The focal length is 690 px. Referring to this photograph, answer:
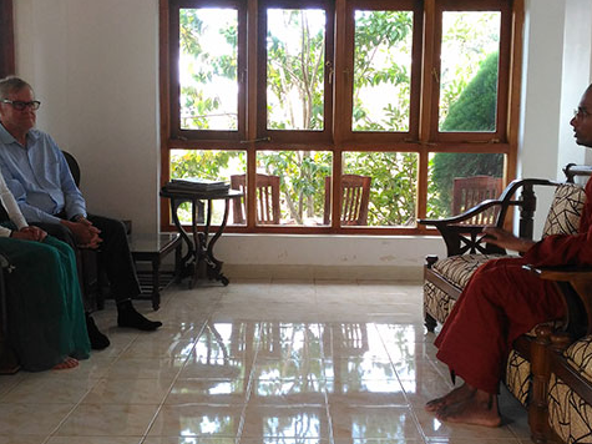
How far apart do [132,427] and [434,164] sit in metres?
3.85

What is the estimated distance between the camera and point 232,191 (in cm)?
543

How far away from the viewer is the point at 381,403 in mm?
2797

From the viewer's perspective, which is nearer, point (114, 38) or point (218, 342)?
point (218, 342)

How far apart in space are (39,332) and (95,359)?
1.16ft

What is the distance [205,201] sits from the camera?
5.63 m

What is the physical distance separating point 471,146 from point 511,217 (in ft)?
2.34

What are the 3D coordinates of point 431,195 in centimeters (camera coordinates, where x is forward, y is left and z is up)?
(577, -113, 22)

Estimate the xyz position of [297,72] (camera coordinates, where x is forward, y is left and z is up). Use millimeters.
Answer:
(5615, -10, 1208)

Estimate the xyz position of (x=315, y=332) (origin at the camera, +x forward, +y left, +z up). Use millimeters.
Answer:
(3911, -113, -628)

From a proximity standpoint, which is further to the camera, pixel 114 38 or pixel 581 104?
pixel 114 38

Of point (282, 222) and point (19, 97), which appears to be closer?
point (19, 97)

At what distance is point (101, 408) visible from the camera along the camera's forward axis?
270 centimetres

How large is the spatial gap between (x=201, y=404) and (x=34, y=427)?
24.8 inches

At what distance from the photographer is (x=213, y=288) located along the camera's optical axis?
16.8 feet

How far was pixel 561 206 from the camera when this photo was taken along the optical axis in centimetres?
329

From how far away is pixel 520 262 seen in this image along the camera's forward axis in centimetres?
266

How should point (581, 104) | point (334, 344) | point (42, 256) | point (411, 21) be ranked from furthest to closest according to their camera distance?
1. point (411, 21)
2. point (334, 344)
3. point (42, 256)
4. point (581, 104)

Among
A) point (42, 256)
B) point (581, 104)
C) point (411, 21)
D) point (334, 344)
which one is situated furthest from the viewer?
point (411, 21)

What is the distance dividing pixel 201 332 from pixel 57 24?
277 cm

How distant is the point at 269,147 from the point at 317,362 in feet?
8.75

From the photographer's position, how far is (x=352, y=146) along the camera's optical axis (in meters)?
5.65

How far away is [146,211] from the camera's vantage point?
5.47 m
